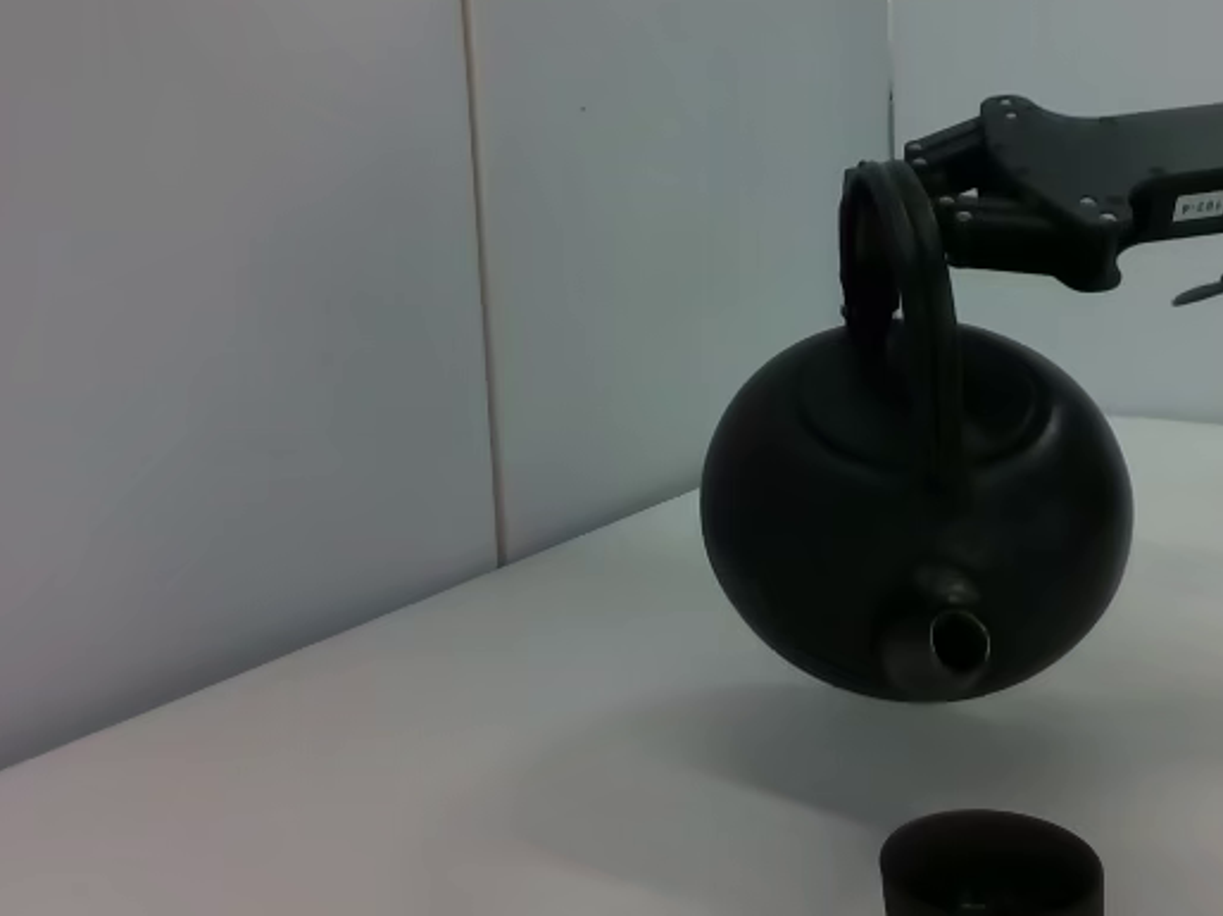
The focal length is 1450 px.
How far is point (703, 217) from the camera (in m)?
0.801
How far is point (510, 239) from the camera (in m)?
0.673
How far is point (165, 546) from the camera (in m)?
0.540
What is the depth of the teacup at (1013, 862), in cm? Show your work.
Actual span ~ 5.1 cm
Endpoints: (881, 862), (1100, 862)
Span in pixels = 1100 - 881 = 219 px
Distance from the camera = focal length * actual span / span in pixels = 1450 * 5.1 / 219 = 33.8 cm
